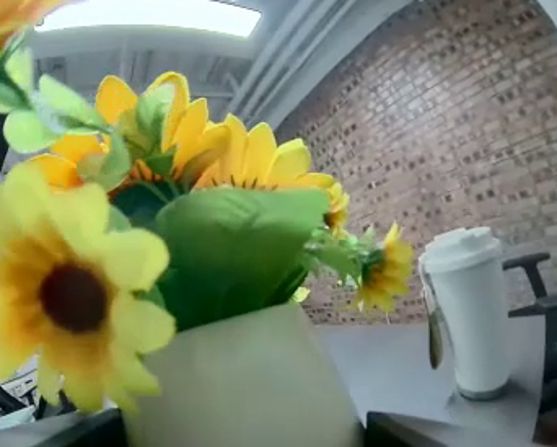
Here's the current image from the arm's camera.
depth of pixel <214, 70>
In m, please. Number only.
2.28
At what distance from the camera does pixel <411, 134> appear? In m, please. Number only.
1.67
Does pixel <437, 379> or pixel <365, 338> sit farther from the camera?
pixel <365, 338>
